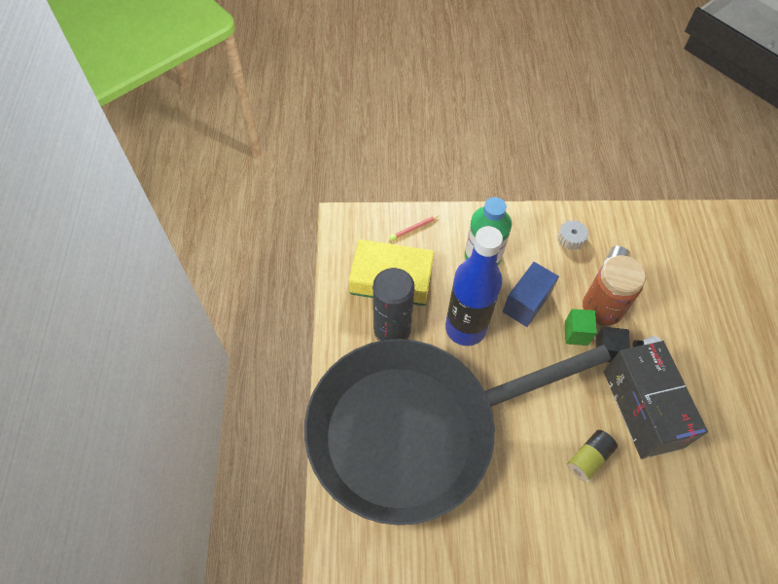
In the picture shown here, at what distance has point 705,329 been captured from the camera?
0.94 m

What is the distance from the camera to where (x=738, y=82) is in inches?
80.97

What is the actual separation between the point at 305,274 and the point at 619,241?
3.003 feet

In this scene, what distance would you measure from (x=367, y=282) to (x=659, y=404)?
0.41 meters

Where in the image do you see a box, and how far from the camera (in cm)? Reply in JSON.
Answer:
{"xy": [654, 400], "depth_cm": 81.4}

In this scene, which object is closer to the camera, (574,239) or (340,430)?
(340,430)

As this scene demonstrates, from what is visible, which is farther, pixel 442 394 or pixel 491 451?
pixel 442 394

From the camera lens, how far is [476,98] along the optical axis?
2.04 m

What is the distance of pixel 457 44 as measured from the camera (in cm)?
216.0

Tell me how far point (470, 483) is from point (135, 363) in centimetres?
53.3

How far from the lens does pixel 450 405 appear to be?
88.2 cm

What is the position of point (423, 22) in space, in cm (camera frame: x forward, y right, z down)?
(221.0, 11.6, -90.6)

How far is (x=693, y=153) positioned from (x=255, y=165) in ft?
4.24

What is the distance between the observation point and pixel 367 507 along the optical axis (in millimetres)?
799

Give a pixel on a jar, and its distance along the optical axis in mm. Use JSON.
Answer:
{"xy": [615, 289], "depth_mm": 863}

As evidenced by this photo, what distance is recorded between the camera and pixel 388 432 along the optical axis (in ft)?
2.83

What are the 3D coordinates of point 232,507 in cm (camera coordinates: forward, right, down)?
(143.8, -34.2, 47.2)

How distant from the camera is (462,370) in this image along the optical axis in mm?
868

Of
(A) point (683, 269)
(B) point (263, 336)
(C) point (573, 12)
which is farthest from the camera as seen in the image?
(C) point (573, 12)
